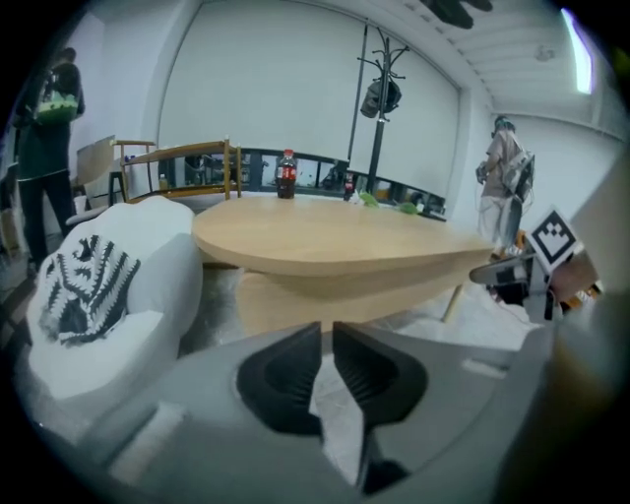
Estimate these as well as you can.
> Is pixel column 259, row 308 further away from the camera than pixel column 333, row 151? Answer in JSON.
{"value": false}
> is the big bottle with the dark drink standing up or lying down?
it's standing upright.
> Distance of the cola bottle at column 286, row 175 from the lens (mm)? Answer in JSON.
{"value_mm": 425}
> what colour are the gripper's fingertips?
black
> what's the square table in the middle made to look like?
the table isn't square, it has a rounded edge, and its top looks like light wood.
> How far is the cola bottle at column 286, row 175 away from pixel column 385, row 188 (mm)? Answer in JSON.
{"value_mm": 1610}
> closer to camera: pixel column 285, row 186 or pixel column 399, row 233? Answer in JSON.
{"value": "pixel column 399, row 233"}
